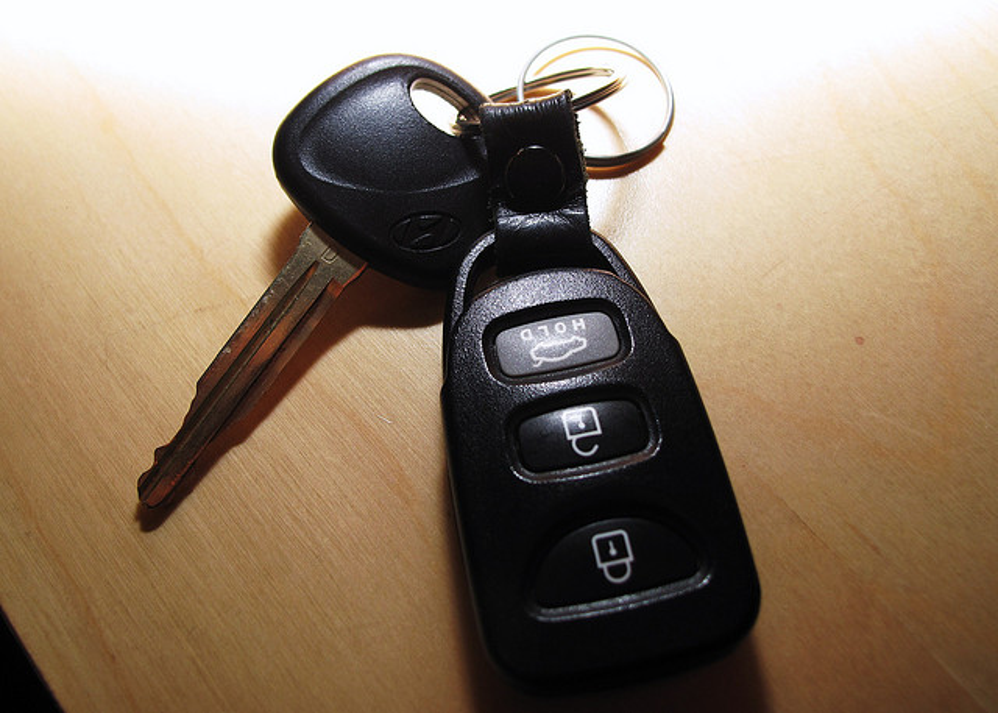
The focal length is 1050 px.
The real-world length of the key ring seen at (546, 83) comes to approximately 0.024 meters.
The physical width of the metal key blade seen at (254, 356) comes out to 0.008 meters.
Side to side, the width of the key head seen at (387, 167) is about 0.030 meters.
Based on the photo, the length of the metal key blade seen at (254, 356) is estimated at 0.042 meters.
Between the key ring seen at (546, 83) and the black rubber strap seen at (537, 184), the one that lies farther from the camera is the key ring.
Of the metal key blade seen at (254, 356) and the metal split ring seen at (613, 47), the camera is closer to the metal key blade.
